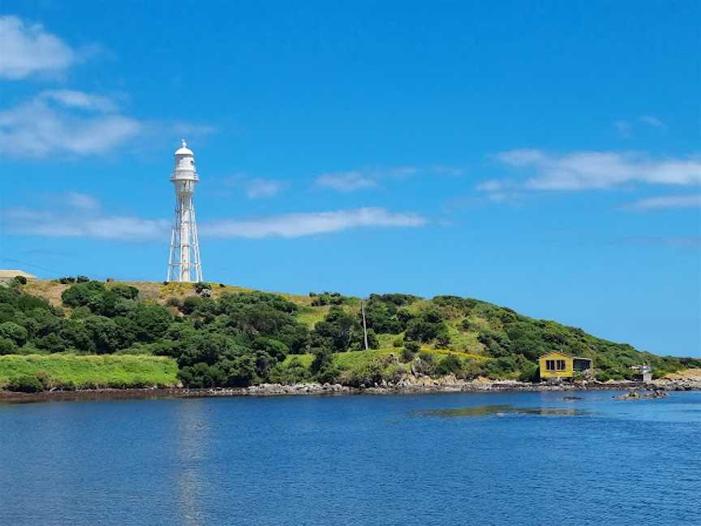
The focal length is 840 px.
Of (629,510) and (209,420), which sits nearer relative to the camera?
(629,510)

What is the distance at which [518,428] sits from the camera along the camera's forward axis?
229 feet

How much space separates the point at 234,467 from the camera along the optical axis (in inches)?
2047

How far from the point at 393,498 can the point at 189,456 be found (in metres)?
19.1

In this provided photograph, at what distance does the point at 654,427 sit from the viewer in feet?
232

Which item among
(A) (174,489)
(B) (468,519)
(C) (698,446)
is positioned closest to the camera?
(B) (468,519)

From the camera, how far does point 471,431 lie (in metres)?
67.8

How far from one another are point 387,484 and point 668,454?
2105 centimetres

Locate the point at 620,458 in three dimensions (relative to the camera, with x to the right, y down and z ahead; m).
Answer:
(17.27, 12.49, 53.84)

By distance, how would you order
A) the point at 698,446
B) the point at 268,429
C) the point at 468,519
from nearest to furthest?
the point at 468,519 → the point at 698,446 → the point at 268,429

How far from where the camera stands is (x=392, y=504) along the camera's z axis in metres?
40.8

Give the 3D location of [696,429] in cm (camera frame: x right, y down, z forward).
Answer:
(2849, 1373, 6925)

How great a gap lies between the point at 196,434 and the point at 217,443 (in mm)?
5224

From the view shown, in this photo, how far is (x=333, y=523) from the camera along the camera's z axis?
37.3m

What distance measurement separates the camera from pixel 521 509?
39656mm

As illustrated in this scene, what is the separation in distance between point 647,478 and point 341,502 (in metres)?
17.8

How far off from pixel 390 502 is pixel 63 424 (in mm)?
43124

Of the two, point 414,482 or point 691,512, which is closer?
point 691,512

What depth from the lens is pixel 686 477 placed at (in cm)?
4691

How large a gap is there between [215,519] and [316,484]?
30.0 ft

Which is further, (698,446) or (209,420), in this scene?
(209,420)

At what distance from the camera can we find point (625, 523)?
120ft

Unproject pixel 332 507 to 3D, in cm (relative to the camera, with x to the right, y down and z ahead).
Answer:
(-87, 1171, 4028)
